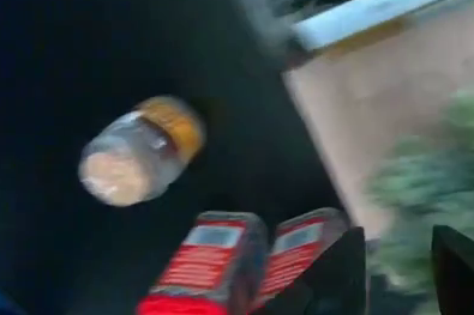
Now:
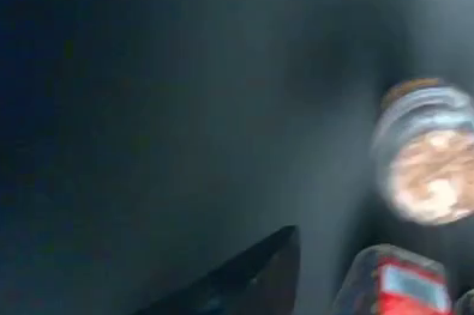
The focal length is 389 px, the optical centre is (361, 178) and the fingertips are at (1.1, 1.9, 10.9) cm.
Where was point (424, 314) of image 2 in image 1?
[210, 252]
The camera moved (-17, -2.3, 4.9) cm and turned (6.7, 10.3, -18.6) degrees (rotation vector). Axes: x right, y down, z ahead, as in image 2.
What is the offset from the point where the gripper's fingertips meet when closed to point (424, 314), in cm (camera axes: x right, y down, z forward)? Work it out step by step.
Match in image 1: (210, 252)
Lens distortion: small
Without the rotation = (210, 252) rotated by (-6.7, -10.3, 18.6) degrees = (92, 238)
Disparity in x = 92 - 424 = -332 px
Pixels from centre = 92 - 361 = -269 px
Depth = (focal length * move right - pixels from centre * move ahead) / disparity = (389 * (-17) - (-269) * 4.9) / (-332) = (-6613 - (-1318.1)) / (-332) = -5294.9 / (-332) = 15.9 cm
Right of the camera = (x - centre x) * depth / focal length = (424 - 361) * 15.9 / 389 = 2.6 cm
Down from the camera = (y - centre y) * depth / focal length = (314 - 178) * 15.9 / 389 = 5.6 cm
Offset = (right, down, depth) - fingertips = (2.6, 5.6, 15.9) - (1.1, 1.9, 10.9) = (1.5, 3.7, 5.0) cm
Would closing now pinch that exact spot? no
